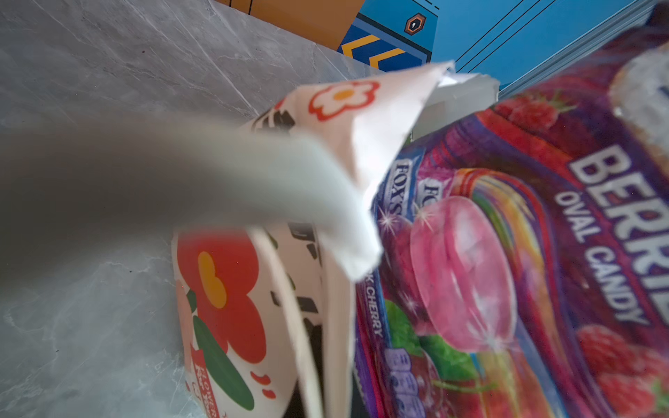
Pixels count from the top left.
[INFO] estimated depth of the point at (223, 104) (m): 0.37
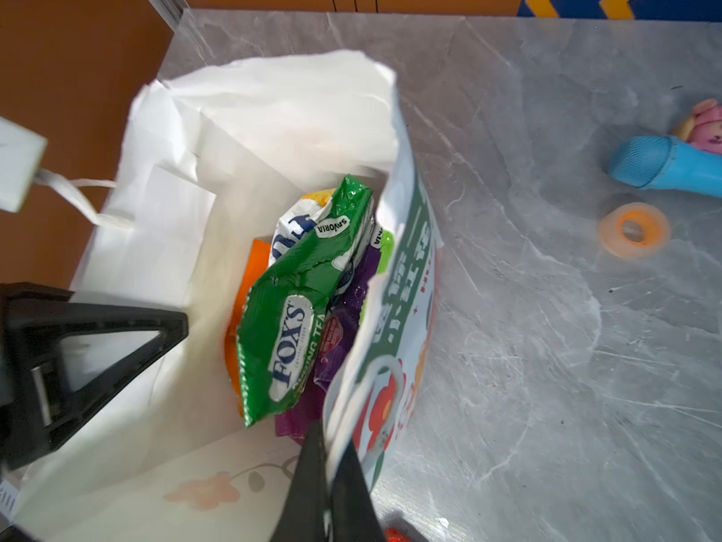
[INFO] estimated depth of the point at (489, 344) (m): 0.36
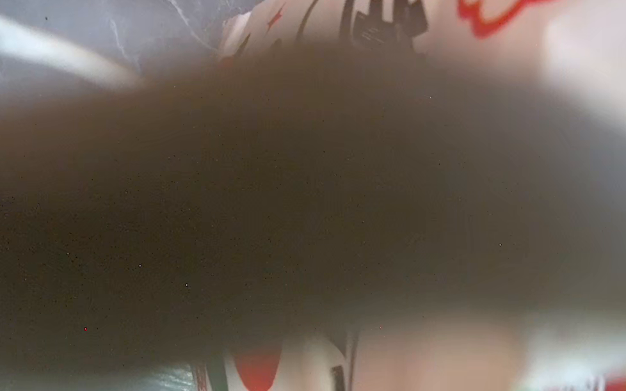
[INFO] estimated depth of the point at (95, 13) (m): 0.32
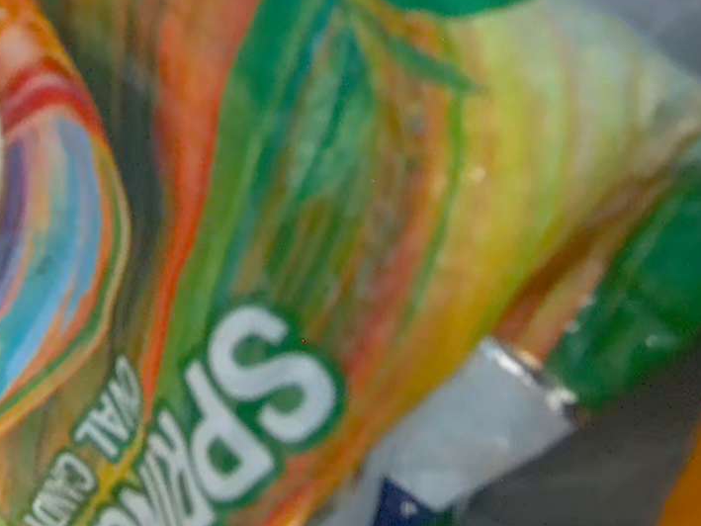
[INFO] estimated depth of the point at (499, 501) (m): 0.09
